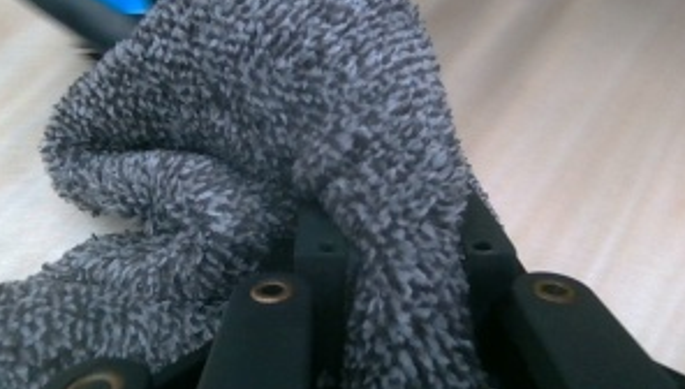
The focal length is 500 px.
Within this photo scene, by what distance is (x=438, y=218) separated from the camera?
0.247 ft

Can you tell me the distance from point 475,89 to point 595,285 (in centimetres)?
6.4

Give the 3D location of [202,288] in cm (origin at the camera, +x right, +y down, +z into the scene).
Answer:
(-2.5, 1.6, 8.9)

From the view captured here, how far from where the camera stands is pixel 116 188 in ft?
0.297

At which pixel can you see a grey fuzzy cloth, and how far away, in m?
[306, 112], 0.082 m

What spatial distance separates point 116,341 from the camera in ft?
0.275

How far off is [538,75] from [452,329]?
110 mm

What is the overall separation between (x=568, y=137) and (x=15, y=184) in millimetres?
148

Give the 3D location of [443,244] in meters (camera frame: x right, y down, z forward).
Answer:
(0.015, 0.007, 0.074)

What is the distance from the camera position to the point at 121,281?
8.7cm

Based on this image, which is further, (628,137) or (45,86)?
(628,137)

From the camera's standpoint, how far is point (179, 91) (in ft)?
0.285

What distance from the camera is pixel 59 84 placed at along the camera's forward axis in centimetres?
12.0

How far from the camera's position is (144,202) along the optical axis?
0.296 feet

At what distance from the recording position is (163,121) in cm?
9.0

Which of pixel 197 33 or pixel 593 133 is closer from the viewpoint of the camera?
pixel 197 33

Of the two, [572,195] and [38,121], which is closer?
[38,121]

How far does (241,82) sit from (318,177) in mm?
21
